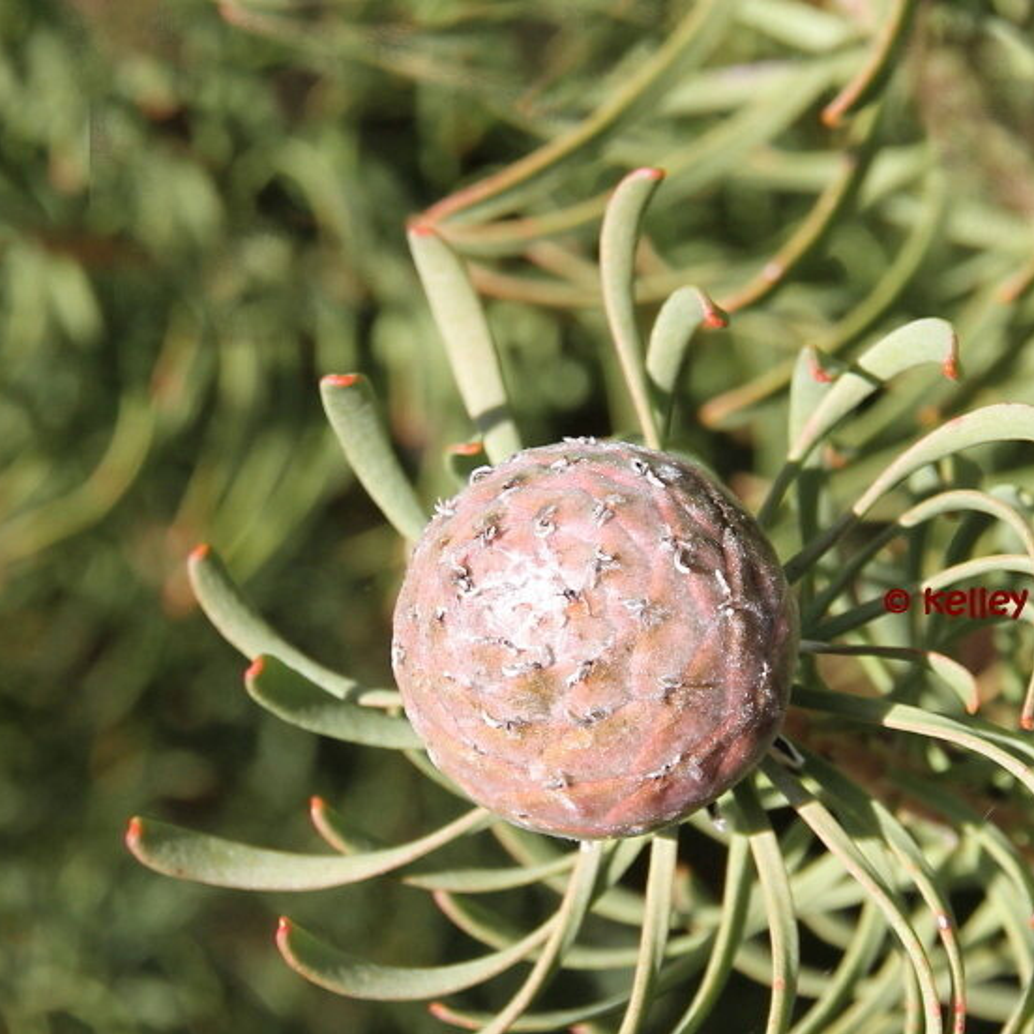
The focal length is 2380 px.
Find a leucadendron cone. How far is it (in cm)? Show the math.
Location: (596, 637)
Edges: (401, 589), (787, 690)
Apparent span = sqrt((787 - 401)**2 + (690 - 589)**2) = 399 px
True span ~ 3.0 cm
Distance from the camera = focal length * true span / apparent span = 2380 * 3.0 / 399 = 17.9 cm
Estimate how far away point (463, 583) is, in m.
0.179
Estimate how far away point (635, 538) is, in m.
0.177
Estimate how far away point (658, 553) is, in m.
0.177
